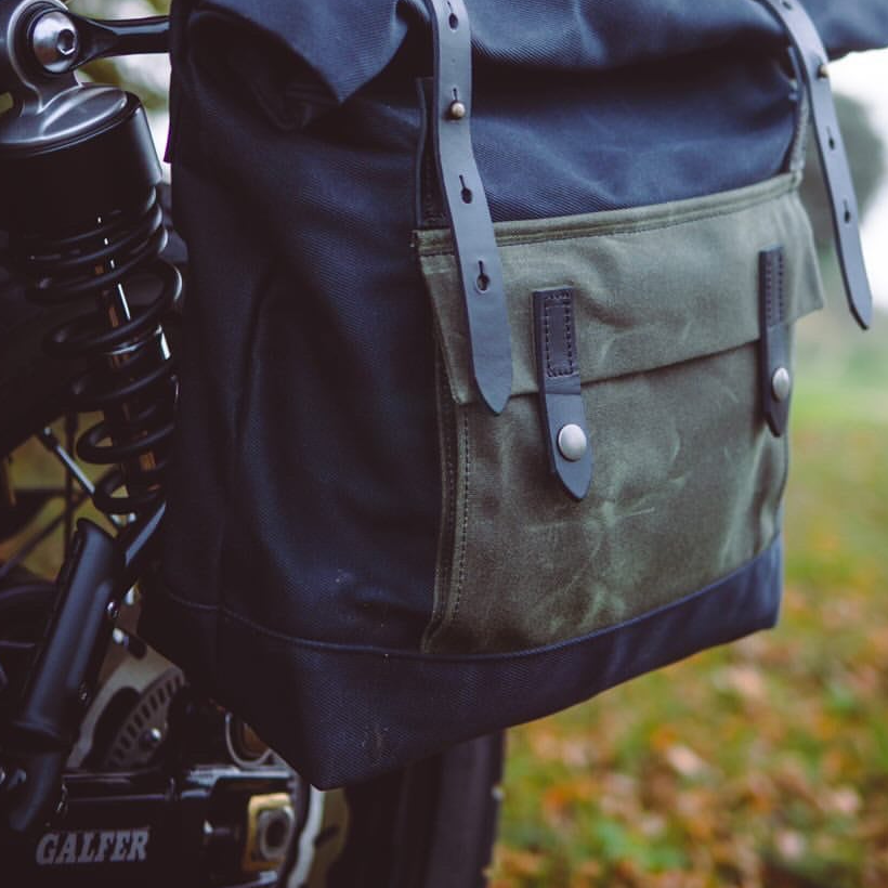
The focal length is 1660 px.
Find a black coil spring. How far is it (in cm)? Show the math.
Location: (116, 343)
Edge pixels: (101, 222), (134, 511)
Apparent size = sqrt((134 - 101)**2 + (511 - 222)**2) = 291 px
Physical size ~ 14.0 cm
Depth = focal length * physical size / apparent size = 1660 * 14.0 / 291 = 79.9 cm
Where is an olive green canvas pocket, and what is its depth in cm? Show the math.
Location: (636, 420)
Edge pixels: (498, 649), (791, 173)
Apparent size = sqrt((791 - 498)**2 + (649 - 173)**2) = 559 px
Physical size ~ 27.9 cm
Depth = focal length * physical size / apparent size = 1660 * 27.9 / 559 = 82.9 cm
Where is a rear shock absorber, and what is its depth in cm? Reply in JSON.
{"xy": [86, 229], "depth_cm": 76.8}
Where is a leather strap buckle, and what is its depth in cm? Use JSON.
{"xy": [458, 162], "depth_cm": 75.9}
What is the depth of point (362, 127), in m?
0.76
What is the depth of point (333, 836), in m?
0.97
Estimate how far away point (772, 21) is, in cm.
91.7
